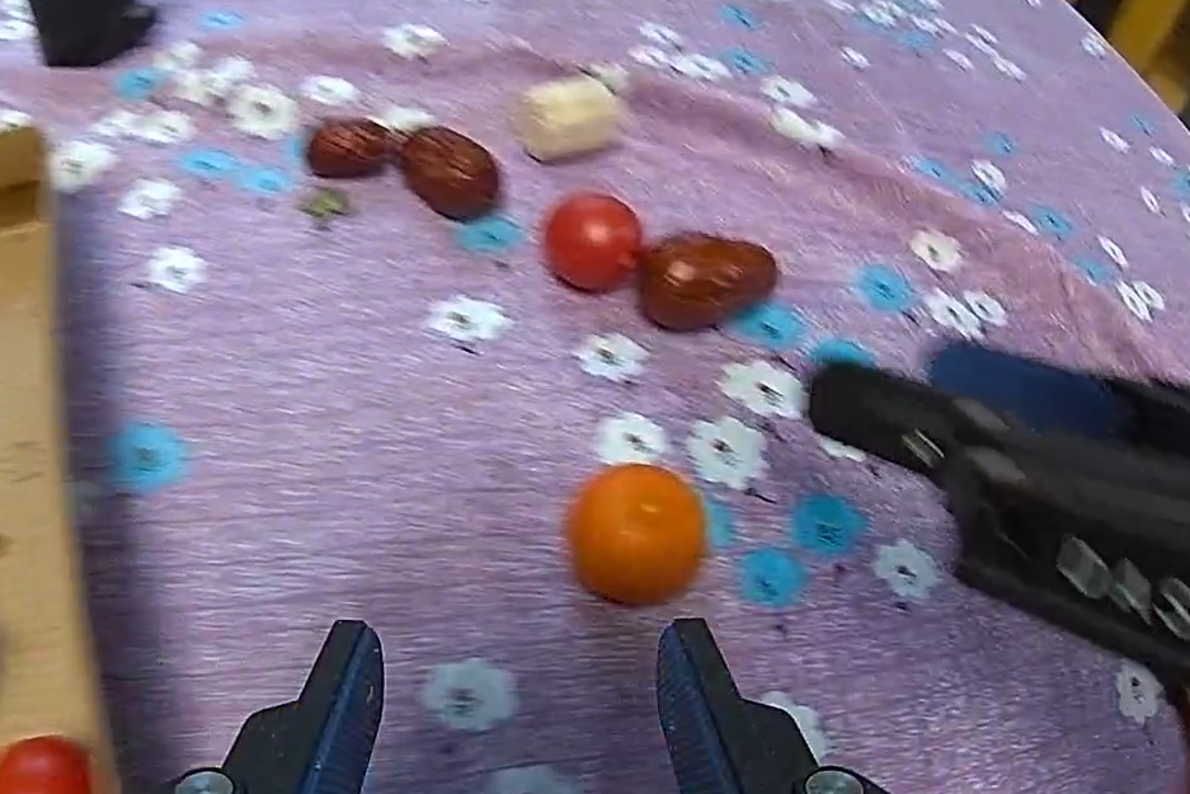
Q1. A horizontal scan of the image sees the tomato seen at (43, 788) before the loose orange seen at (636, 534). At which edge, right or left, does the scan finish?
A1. Right.

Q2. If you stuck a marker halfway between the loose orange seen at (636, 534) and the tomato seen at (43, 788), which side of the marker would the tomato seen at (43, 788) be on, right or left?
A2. Left.

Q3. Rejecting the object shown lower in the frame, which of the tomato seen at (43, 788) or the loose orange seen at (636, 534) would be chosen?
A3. The loose orange.

